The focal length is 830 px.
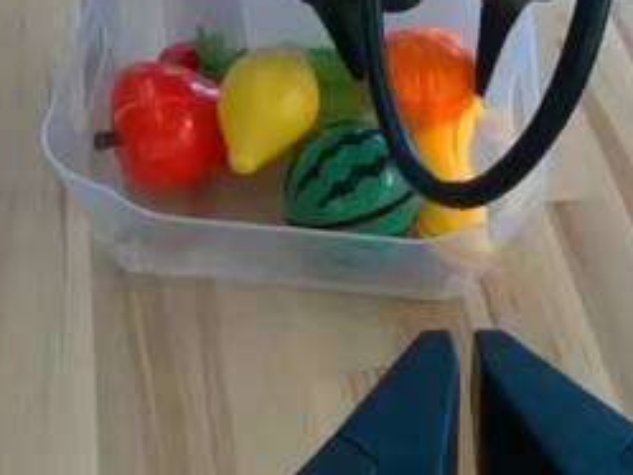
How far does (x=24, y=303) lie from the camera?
14.71 inches

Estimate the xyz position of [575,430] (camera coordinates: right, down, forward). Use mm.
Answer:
(24, 18, 75)

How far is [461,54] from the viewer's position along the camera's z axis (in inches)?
15.27

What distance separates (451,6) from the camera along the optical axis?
0.412 m

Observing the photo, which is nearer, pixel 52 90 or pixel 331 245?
pixel 331 245

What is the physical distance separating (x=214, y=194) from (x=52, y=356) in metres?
0.106

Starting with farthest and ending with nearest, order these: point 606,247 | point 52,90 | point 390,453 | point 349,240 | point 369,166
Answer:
point 52,90 → point 606,247 → point 369,166 → point 349,240 → point 390,453

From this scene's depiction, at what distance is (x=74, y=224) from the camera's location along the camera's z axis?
0.398 m

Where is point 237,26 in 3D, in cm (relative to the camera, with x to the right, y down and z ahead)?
(-4.0, -11.1, 43.9)

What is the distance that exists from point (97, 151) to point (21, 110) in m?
0.061

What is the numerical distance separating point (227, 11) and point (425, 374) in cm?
37.2

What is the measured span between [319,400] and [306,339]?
29 mm

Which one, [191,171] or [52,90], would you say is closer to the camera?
[191,171]

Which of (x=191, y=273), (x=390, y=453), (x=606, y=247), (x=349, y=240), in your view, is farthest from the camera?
(x=606, y=247)

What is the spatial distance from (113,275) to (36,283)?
32mm

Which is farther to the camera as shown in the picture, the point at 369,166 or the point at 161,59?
the point at 161,59

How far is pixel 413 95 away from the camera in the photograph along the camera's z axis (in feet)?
1.259

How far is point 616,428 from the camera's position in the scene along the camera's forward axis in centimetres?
7.6

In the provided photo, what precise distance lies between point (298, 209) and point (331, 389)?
0.262 ft

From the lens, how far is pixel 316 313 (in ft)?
1.244

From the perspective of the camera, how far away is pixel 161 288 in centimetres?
38.2

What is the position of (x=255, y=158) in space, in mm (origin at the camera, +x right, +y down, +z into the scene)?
(-27, -36, 380)

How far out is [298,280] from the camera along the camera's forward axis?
381 millimetres
